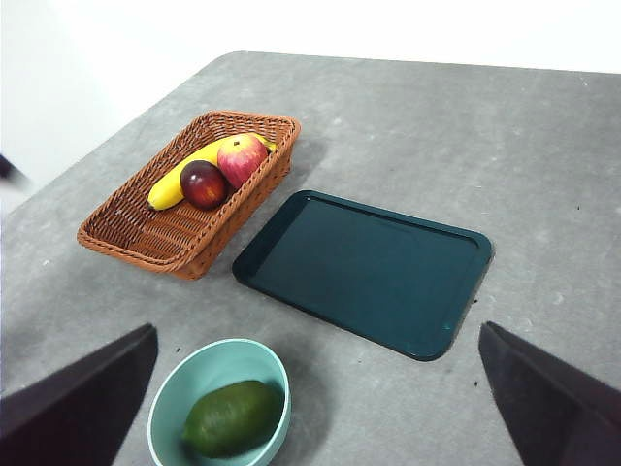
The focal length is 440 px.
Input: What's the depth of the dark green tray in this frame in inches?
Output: 19.2
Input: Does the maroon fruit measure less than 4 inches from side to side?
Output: yes
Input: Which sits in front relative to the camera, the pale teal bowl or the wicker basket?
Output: pale teal bowl
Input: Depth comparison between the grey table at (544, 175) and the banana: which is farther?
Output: banana
